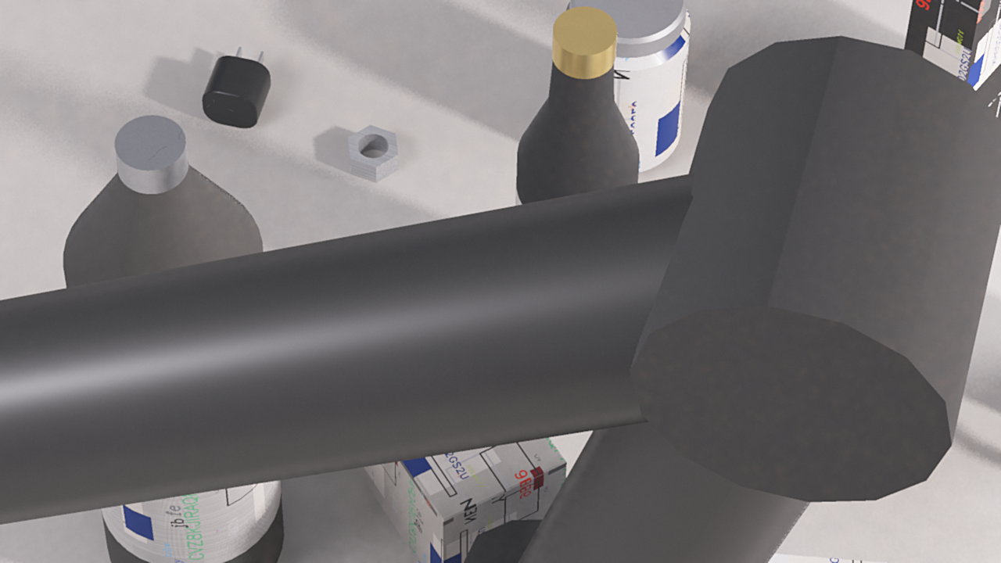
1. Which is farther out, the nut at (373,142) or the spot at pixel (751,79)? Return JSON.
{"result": "nut at (373,142)"}
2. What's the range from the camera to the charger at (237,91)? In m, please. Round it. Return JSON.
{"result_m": 1.8}
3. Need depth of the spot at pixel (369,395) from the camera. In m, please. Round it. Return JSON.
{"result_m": 1.1}
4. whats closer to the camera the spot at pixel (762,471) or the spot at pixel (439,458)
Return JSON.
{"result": "spot at pixel (762,471)"}
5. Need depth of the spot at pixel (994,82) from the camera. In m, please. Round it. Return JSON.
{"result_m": 1.7}
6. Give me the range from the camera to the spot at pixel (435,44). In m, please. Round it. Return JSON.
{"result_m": 1.8}
